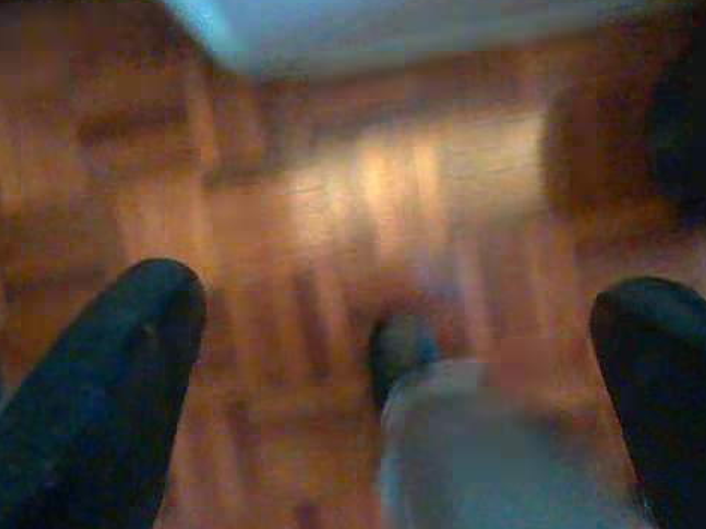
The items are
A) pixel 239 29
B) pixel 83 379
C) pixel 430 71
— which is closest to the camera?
pixel 83 379

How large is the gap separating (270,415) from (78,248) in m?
0.252

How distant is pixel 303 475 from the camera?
23.52 inches

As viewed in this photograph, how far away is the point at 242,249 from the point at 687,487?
1.779 ft

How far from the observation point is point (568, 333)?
0.595 meters

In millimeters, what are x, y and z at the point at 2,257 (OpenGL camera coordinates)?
(-345, 7, -594)

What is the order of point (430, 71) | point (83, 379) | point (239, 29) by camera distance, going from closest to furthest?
1. point (83, 379)
2. point (239, 29)
3. point (430, 71)

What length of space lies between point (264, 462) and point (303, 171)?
29.0 cm

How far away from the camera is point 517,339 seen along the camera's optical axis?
1.952 ft

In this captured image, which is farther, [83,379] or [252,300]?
[252,300]

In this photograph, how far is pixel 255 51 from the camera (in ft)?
1.736

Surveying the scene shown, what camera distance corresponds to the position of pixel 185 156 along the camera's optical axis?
58.6cm

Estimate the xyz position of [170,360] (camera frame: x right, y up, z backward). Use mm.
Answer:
(-25, -13, -83)

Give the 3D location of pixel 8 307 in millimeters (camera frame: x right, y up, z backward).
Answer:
(-341, -43, -595)

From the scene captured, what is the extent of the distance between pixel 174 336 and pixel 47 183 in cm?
58.1

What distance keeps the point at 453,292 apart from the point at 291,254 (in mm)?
164

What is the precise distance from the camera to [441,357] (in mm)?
594

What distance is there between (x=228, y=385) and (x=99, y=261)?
0.581 feet

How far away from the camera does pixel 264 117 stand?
583 millimetres

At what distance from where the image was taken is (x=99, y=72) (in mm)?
583

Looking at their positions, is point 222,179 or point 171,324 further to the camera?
point 222,179

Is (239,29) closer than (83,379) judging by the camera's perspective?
No

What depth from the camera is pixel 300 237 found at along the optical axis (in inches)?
23.34
